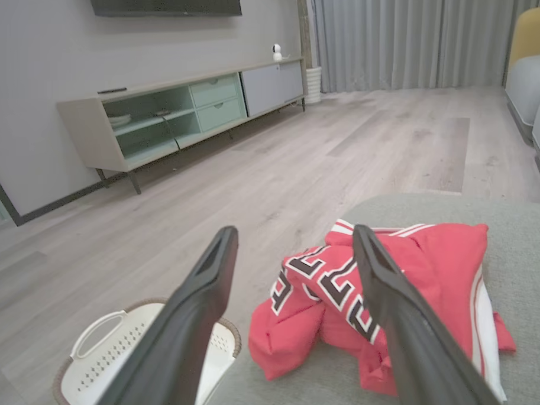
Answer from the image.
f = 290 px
[request] Order the low TV cabinet at (x=181, y=109) and pixel (x=479, y=105) by distance to the camera: which is closest? Tell me briefly.
[reply] Going with the low TV cabinet at (x=181, y=109).
[request] Order pixel (x=277, y=119) and the white perforated basket at (x=110, y=352) by distance to the camera: which is closest? Tell me briefly.
[reply] Going with the white perforated basket at (x=110, y=352).
[request] Order pixel (x=179, y=32) and the wood floor at (x=329, y=151) by distance to the camera: which is closest? Tell me briefly.
[reply] Going with the wood floor at (x=329, y=151).
[request] Order pixel (x=293, y=309) and pixel (x=171, y=1) by distance to the camera: which is closest? Tell me briefly.
[reply] Going with pixel (x=293, y=309).
[request] Order pixel (x=157, y=121) and pixel (x=130, y=269) by distance to the camera: which is closest? Tell me briefly.
[reply] Going with pixel (x=130, y=269).
[request] Any idea how far the wood floor at (x=329, y=151) is from the white perforated basket at (x=110, y=352)? Round it. Tell me briefly.
[reply] Close to 5 feet.
[request] Give the 3D distance separating pixel (x=171, y=1) and pixel (x=479, y=105). Round it. Answer in a sentence.
[reply] That's roughly 8 feet.
